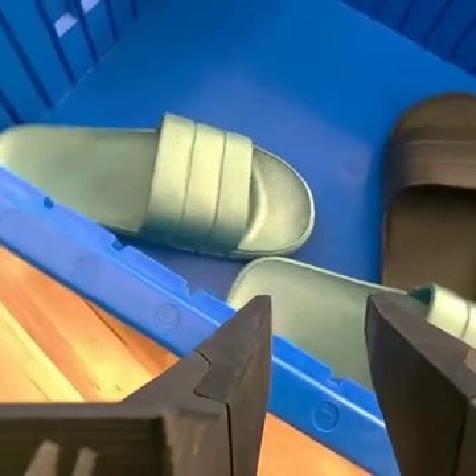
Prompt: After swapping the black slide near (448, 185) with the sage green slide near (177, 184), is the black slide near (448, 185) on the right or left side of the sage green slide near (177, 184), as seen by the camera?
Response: Left.

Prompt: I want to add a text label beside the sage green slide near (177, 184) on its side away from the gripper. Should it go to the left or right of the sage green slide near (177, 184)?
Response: Left.

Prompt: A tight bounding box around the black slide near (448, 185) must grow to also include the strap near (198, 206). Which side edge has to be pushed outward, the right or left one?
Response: Left.

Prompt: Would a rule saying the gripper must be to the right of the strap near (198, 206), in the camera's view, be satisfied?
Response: Yes.

